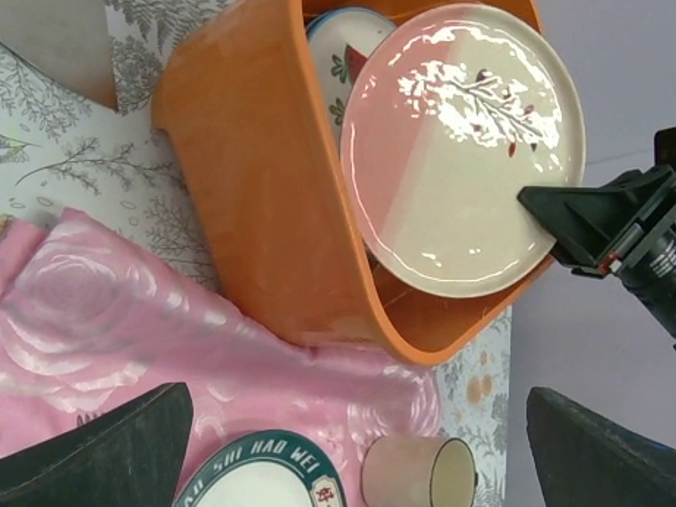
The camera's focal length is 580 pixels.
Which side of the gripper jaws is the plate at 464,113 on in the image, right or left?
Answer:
right
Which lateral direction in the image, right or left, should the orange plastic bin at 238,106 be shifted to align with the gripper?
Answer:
right
